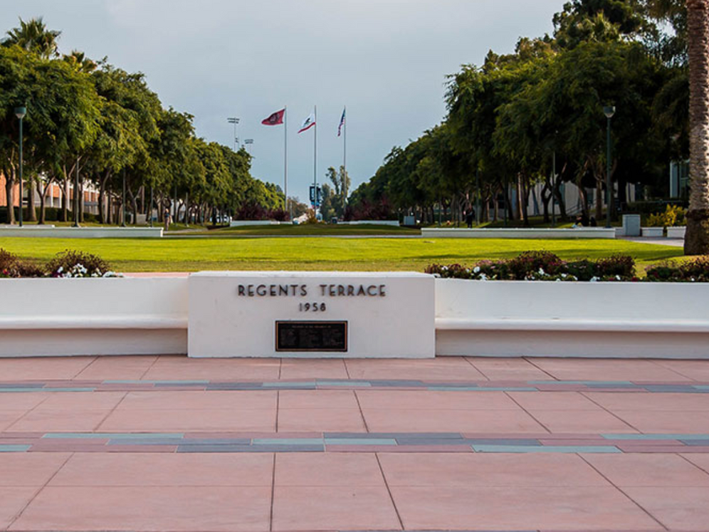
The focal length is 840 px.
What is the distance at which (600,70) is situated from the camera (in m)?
41.5

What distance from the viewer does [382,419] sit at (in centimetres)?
669

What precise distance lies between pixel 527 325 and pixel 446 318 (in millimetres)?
906

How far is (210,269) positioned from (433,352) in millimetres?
8910

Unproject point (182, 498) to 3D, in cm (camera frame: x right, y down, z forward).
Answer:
(-98, 133, 478)

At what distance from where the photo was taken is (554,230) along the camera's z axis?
33.3 meters

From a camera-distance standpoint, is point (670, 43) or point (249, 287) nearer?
point (249, 287)

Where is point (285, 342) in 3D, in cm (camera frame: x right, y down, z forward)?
(-75, 83, 917)

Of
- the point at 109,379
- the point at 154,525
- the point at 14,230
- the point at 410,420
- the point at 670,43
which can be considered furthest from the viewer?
the point at 670,43

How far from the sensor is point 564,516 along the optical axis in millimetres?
4573

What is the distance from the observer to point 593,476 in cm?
530

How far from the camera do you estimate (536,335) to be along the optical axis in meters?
9.66

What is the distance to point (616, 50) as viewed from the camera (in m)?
43.5

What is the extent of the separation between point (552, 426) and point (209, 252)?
17067mm

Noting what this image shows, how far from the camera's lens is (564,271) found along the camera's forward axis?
36.9 feet

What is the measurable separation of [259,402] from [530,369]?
128 inches

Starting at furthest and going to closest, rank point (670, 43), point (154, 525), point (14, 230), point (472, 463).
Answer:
point (670, 43)
point (14, 230)
point (472, 463)
point (154, 525)

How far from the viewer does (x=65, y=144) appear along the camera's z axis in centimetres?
4135

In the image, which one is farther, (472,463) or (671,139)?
(671,139)

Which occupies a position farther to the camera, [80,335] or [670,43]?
[670,43]

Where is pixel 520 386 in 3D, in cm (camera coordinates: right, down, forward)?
(159, 116, 808)

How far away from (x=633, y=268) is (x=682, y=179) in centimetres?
5525

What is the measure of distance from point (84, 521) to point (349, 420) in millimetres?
2626
